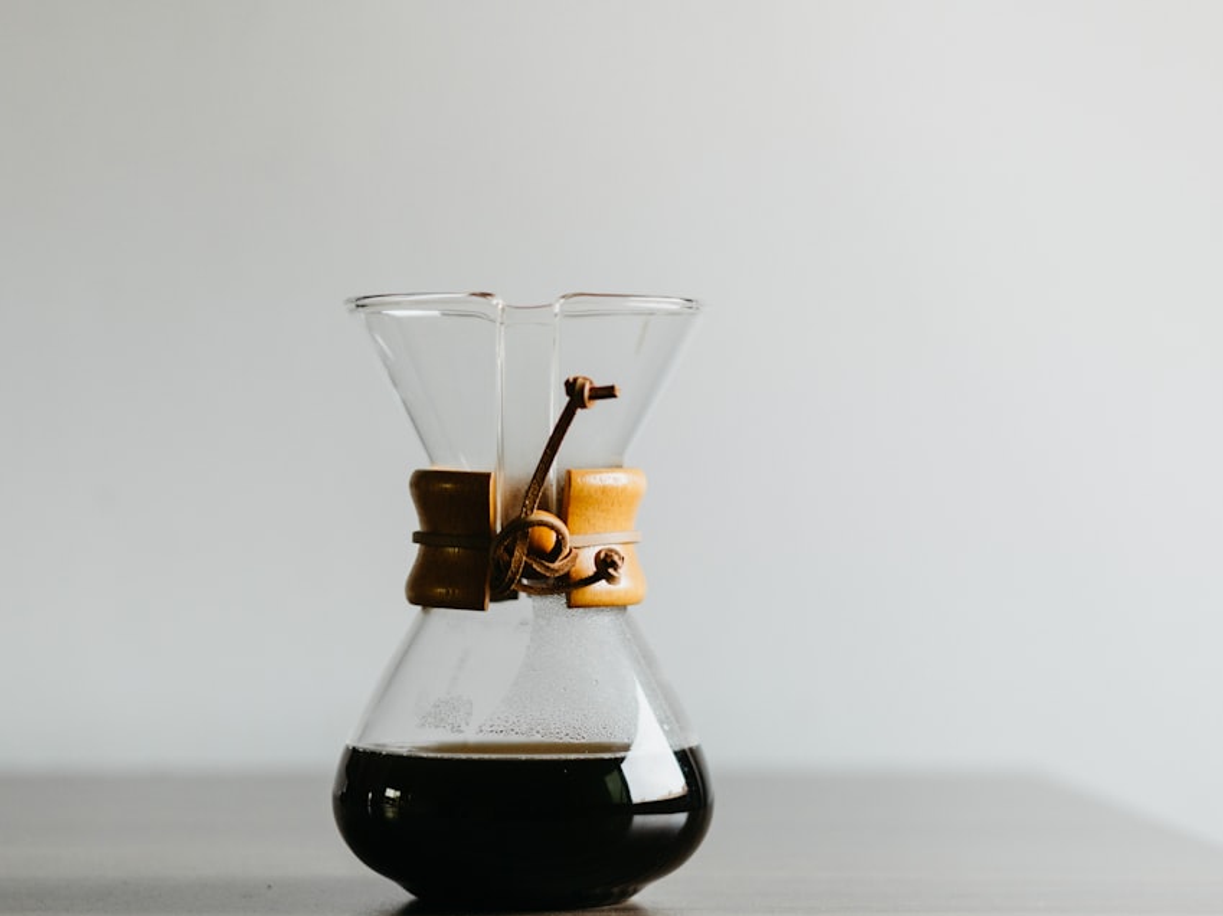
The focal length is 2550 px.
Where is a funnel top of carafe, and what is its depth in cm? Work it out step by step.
Pixel: (494, 303)
Opposite edges: (345, 303), (699, 303)
Size in pixels = 699 - 345 = 354 px
Real size ≈ 12.6 cm
Distance from the camera = focal length · real size / size in pixels = 2550 · 12.6 / 354 = 90.8 cm
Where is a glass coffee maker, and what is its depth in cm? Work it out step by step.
Pixel: (525, 614)
Opposite edges: (520, 908), (529, 307)
Size in pixels = √((529 - 520)² + (908 - 307)²) = 601 px
Real size ≈ 21.4 cm
Distance from the camera = focal length · real size / size in pixels = 2550 · 21.4 / 601 = 90.8 cm
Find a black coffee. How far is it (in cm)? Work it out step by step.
Pixel: (522, 821)
Opposite edges: (334, 818), (709, 818)
Size in pixels = 709 - 334 = 375 px
Real size ≈ 13.1 cm
Distance from the camera = focal length · real size / size in pixels = 2550 · 13.1 / 375 = 89.1 cm
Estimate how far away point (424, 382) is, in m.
0.922
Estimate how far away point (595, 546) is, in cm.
91.3
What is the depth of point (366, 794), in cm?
90.3
